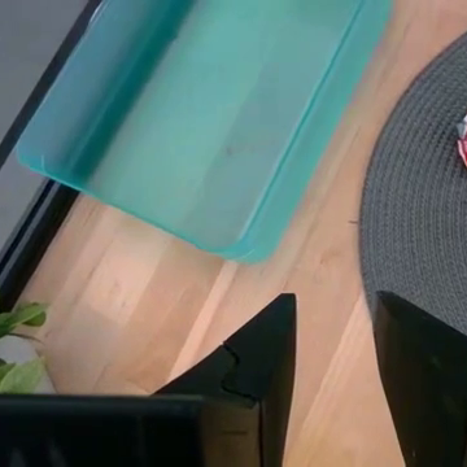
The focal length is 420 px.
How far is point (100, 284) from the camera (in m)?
0.315
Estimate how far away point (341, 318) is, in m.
0.265
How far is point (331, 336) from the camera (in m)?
0.264
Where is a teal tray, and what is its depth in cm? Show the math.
Position in the image: (184, 121)
Edges: (89, 27), (329, 141)
Size in the image = sqrt((329 - 89)**2 + (141 - 27)**2) = 266 px
True size ~ 19.9 cm
Distance = focal length * true size / size in the image = 420 * 19.9 / 266 = 31.4 cm
